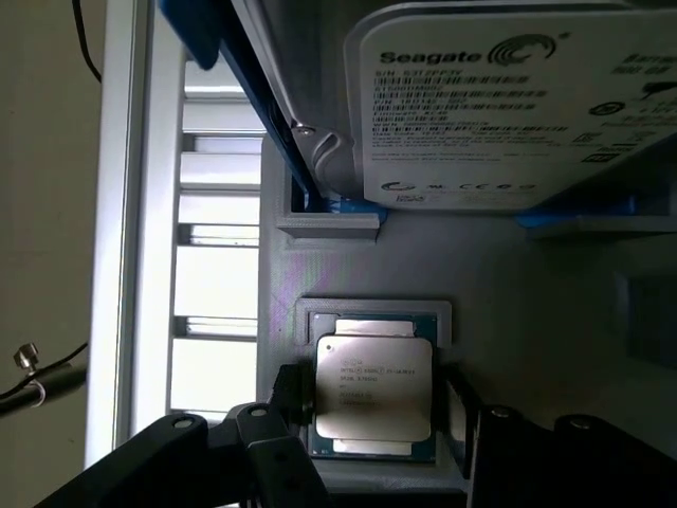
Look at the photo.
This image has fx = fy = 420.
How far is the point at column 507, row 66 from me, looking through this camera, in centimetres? Approximately 5.6 centimetres
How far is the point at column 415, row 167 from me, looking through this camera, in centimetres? Approximately 10.2 centimetres
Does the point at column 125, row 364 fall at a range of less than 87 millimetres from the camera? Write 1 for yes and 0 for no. 0
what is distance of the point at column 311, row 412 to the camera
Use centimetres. Approximately 14.9 centimetres
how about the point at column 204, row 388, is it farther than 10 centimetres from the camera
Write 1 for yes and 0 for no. 1
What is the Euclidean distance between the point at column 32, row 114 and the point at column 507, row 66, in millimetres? Approximately 1343 millimetres
